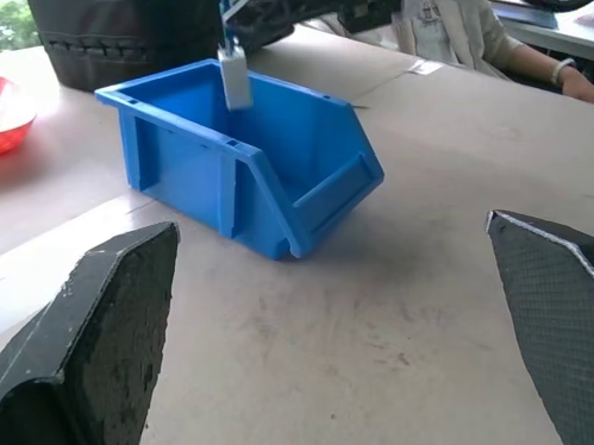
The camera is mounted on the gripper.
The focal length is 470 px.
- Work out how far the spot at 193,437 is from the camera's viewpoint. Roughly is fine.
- It's about 21 cm away.
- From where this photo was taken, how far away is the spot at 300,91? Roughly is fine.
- I'd estimate 34 cm.
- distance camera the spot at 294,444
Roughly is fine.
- About 21 cm.
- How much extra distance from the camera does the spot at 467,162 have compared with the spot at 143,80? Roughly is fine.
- About 10 cm.
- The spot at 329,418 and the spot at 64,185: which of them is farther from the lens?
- The spot at 64,185, by depth.
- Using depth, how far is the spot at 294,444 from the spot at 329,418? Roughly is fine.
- Just about 2 cm.
